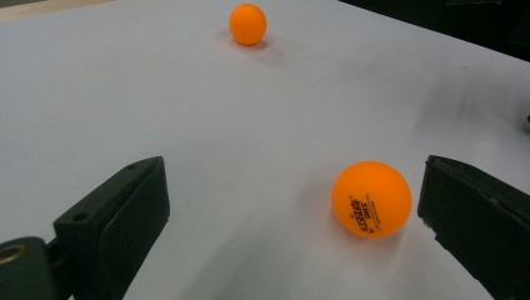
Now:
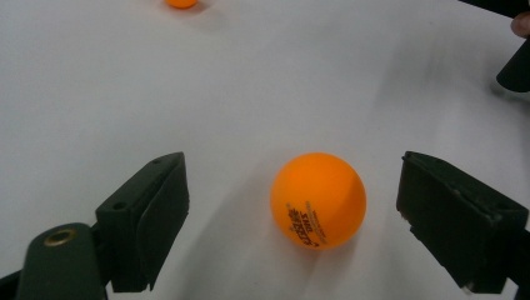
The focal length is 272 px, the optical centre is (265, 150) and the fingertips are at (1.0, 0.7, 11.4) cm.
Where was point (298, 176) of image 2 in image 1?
[358, 176]
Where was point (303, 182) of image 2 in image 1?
[364, 180]
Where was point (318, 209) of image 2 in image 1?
[375, 200]
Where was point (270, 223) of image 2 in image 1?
[329, 215]
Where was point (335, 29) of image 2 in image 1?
[377, 68]
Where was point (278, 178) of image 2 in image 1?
[339, 178]
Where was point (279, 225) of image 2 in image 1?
[339, 215]
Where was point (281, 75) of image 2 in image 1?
[332, 103]
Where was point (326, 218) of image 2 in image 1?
[381, 209]
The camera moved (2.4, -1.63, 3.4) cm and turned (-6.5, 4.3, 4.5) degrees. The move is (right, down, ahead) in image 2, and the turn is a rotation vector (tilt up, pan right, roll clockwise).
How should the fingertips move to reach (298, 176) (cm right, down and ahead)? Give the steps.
Same point in image 1: (358, 176)
Lens distortion: small
Corrected for the turn = (358, 176) rotated by (6.5, -4.3, -4.5) degrees = (336, 138)
Disparity in x = 336 - 298 = 38 px
Pixels from centre = 336 - 265 = 71 px
Depth = (focal length × move right - pixels from centre × move ahead) / disparity = (272 × 2.4 - 71 × 3.4) / 38 = (652.8 - 241.4) / 38 = 411.4 / 38 = 10.8 cm
Right of the camera = (x - centre x) × depth / focal length = (298 - 265) × 10.8 / 272 = 1.3 cm
Down from the camera = (y - centre y) × depth / focal length = (176 - 150) × 10.8 / 272 = 1.0 cm
Offset = (right, down, depth) - fingertips = (1.3, 1.0, 10.8) - (1.0, 0.7, 11.4) = (0.3, 0.3, -0.6) cm
Is that point where the fingertips would close? yes
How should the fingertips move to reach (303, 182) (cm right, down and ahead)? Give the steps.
Same point in image 1: (364, 180)
Lens distortion: small
Corrected for the turn = (364, 180) rotated by (6.5, -4.3, -4.5) degrees = (342, 142)
Disparity in y = 142 - 182 = -40 px
Pixels from centre = 142 - 150 = -8 px
Depth = (focal length × move down - pixels from centre × move ahead) / disparity = (272 × (-1.63) - (-8) × 3.4) / (-40) = (-443.36 - (-27.2)) / (-40) = -416.16 / (-40) = 10.4 cm
Right of the camera = (x - centre x) × depth / focal length = (303 - 265) × 10.4 / 272 = 1.5 cm
Down from the camera = (y - centre y) × depth / focal length = (182 - 150) × 10.4 / 272 = 1.2 cm
Offset = (right, down, depth) - fingertips = (1.5, 1.2, 10.4) - (1.0, 0.7, 11.4) = (0.5, 0.5, -1.0) cm
Is that point where the fingertips would close? yes
